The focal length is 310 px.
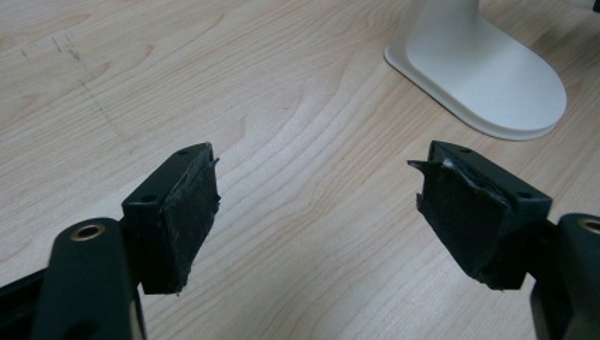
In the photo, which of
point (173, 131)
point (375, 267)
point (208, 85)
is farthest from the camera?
point (208, 85)

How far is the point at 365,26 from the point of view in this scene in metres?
0.265

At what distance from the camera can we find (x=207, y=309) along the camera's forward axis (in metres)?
0.151

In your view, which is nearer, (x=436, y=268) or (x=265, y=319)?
(x=265, y=319)

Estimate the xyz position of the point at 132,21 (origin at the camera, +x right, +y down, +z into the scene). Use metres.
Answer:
(-0.131, -0.116, 0.239)

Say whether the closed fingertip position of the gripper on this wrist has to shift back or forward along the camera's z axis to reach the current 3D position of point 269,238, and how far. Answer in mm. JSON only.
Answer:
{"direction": "forward", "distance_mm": 62}

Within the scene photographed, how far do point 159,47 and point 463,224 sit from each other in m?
0.234

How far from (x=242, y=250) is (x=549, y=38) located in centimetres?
33.2

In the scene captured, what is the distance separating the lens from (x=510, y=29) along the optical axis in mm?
284

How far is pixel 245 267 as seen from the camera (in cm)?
16.2

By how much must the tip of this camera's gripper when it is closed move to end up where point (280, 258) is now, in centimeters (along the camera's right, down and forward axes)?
(-1.5, 5.2, 5.8)

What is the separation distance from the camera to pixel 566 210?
0.198 meters

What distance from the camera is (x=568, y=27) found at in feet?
0.968

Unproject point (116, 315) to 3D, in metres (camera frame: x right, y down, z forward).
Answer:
(-0.030, 0.023, 0.049)

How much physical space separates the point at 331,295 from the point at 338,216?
0.144ft

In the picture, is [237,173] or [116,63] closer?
[237,173]

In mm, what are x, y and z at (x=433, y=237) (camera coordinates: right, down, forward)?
(78, 39, 180)

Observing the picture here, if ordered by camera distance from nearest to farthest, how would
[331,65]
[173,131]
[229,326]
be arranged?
1. [229,326]
2. [173,131]
3. [331,65]

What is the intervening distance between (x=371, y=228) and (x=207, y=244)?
0.093 meters

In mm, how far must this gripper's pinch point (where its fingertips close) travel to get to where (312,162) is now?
88

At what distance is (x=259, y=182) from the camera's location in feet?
0.609

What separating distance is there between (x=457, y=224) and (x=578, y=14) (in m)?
0.361

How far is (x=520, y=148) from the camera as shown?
8.58 inches

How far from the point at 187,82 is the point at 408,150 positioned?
6.30 inches

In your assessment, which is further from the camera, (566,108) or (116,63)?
(566,108)

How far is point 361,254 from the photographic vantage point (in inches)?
6.73

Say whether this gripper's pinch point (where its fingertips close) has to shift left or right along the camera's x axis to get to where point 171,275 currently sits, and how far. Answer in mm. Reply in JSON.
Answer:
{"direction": "left", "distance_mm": 36}
